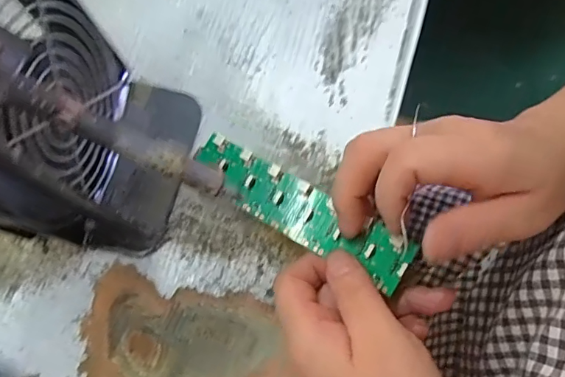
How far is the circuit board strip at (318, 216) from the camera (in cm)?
25.7
